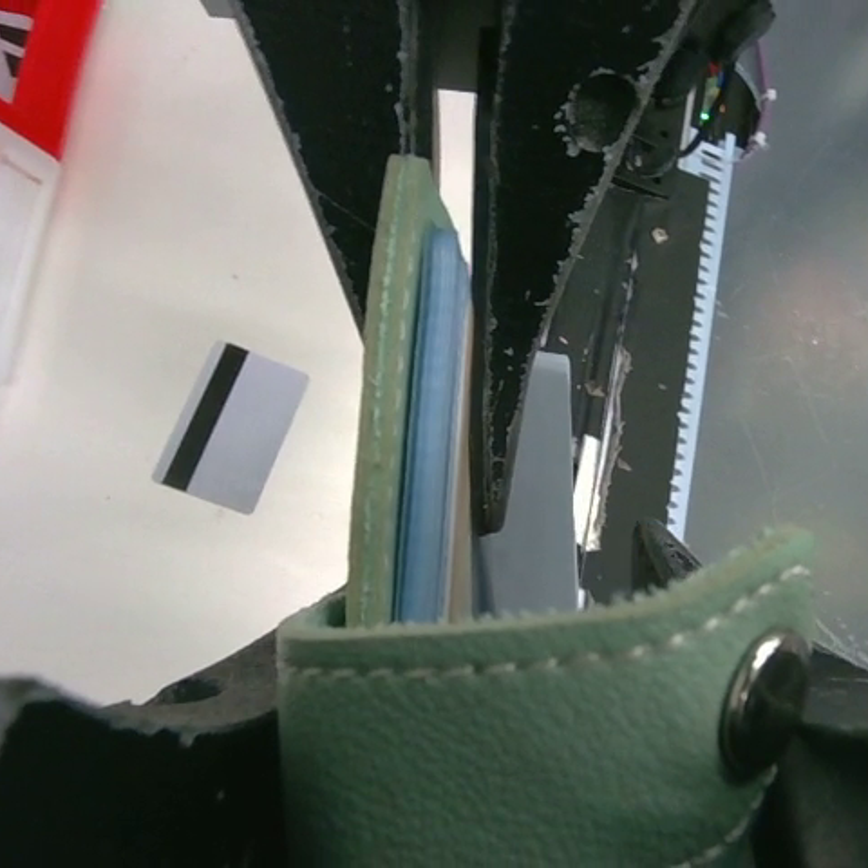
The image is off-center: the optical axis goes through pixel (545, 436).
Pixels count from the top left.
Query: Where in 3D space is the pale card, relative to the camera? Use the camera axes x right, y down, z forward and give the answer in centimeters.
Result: [-17.0, -0.4, 42.4]
